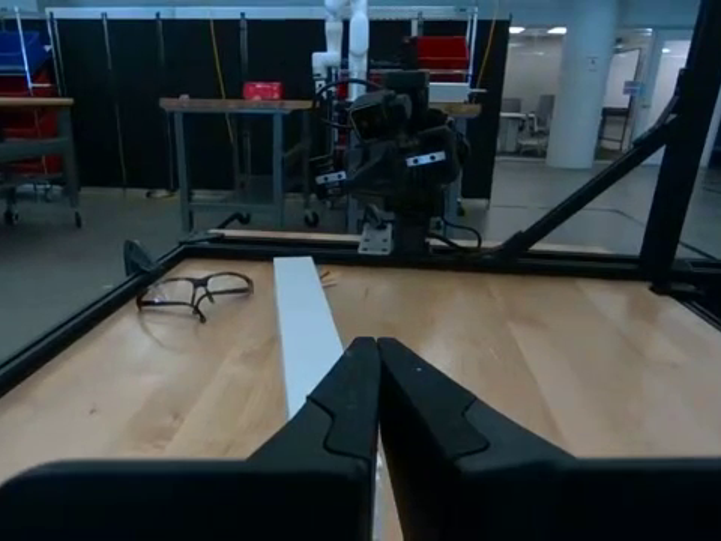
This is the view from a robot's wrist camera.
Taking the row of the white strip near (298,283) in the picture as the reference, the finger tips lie below it.
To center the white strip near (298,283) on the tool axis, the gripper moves 6 cm left and 14 cm down.
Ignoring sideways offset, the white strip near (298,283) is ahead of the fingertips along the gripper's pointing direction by 42 cm.
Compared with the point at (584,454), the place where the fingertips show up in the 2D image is higher.
